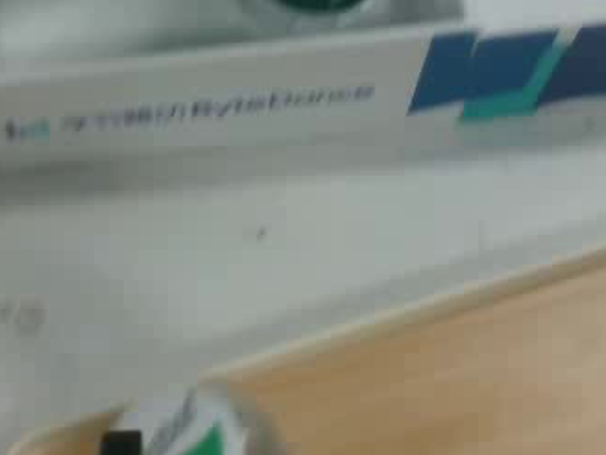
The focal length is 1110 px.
Looking at this photo, what's the depth of the point at <71, 102> (inches)? A rough figure will do. Just the number.

17

Where along the depth axis is the point at <255, 307>, counting from the camera (inches)? A rough figure will do. Just the number.

18

how far is the point at <460, 309> from the point at <531, 431> in real life
Report lengths in inches. A rough figure will do. Just the number.

2

Guess how far the point at <148, 28> is from the lens. Report lengths in inches. A rough figure will do. Just the number.

20

In the actual world, the point at <209, 317> is how far from the point at <71, 102> (inches)? A rough figure will do. Just the number.

4

Say the depth of the point at <209, 317>. Report lengths in inches. A rough figure will do. Just the number.

18

What distance is the point at <460, 309> from the camera at (inches)? A rough figure will do. Just the number.

19

How far does the point at <0, 158> lie from the point of view of this shot (inches)? A rough figure will do. Just the number.

19

